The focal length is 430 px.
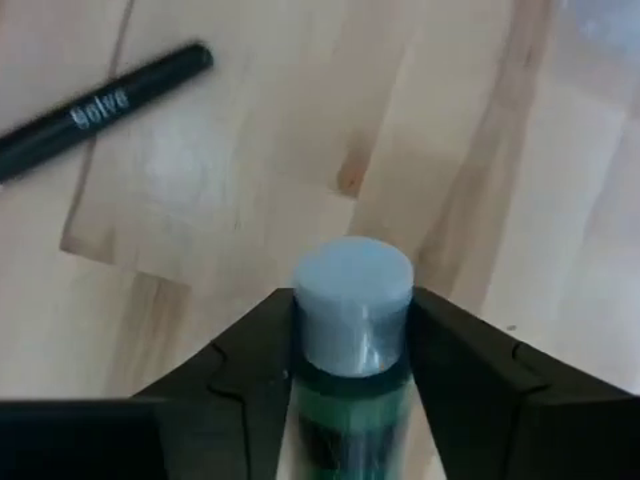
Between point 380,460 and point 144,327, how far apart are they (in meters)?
0.086

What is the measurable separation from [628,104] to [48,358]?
0.221 m

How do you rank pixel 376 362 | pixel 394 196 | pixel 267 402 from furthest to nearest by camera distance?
pixel 394 196 > pixel 376 362 > pixel 267 402

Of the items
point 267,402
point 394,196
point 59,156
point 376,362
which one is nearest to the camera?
point 267,402

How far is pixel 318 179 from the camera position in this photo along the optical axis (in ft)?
0.477

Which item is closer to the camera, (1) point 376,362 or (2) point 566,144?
(1) point 376,362

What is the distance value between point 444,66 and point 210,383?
0.131 m

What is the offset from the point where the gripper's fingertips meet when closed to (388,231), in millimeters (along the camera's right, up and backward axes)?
(14, 21, -42)

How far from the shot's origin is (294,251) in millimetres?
147

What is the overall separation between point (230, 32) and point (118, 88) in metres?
0.039

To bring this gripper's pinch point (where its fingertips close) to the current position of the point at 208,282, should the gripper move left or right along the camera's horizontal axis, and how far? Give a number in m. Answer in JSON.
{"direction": "left", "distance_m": 0.047}

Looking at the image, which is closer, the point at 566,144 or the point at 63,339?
the point at 63,339

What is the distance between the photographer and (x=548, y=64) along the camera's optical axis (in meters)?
0.154

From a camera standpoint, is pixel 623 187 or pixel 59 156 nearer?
pixel 59 156

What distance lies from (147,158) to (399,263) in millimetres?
88

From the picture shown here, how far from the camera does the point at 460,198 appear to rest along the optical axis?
0.154 meters

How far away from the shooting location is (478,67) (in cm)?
15.0

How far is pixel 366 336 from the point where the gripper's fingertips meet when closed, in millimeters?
20

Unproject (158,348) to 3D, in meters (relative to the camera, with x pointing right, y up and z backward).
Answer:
(-0.053, -0.036, -0.143)

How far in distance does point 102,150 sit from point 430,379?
0.115 metres

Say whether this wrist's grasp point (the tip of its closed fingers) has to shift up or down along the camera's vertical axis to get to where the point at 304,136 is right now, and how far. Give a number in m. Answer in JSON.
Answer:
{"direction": "up", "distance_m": 0.052}

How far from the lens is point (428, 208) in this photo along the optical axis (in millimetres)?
153

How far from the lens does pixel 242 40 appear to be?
136 mm

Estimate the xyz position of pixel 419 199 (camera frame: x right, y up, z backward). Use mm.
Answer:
(35, 14, -152)

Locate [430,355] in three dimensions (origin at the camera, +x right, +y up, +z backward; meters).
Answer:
(0.024, -0.025, -0.094)

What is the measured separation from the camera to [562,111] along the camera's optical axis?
157 mm

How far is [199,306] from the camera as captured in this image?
14.4cm
